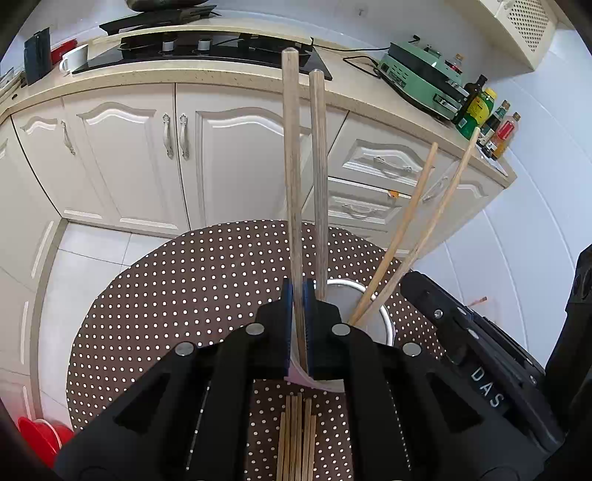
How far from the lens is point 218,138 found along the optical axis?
20.44 inches

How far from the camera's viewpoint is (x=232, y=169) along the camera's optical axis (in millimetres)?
611

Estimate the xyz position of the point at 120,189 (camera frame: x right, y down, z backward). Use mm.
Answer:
(-635, -139, -629)

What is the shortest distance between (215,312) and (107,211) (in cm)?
89.1

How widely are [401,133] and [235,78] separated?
424mm

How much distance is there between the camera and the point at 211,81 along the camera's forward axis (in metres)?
0.382

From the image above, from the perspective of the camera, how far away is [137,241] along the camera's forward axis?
0.886 metres

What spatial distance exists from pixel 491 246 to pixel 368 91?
836mm

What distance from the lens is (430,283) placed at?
0.396 feet

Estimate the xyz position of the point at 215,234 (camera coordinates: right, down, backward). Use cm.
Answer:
(-10.1, 0.6, -27.0)

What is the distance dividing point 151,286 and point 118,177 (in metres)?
0.621

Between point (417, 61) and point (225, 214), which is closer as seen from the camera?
point (417, 61)

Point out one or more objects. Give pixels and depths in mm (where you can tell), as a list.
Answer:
- brown polka-dot cloth [184,281]: 227 mm
- pink cup [326,385]

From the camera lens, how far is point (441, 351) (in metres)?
0.256

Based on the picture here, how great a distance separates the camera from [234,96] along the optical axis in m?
0.428

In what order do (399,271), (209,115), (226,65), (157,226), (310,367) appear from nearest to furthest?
(310,367) → (399,271) → (226,65) → (209,115) → (157,226)

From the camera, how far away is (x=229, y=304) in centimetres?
22.8

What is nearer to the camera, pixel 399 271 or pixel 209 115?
pixel 399 271
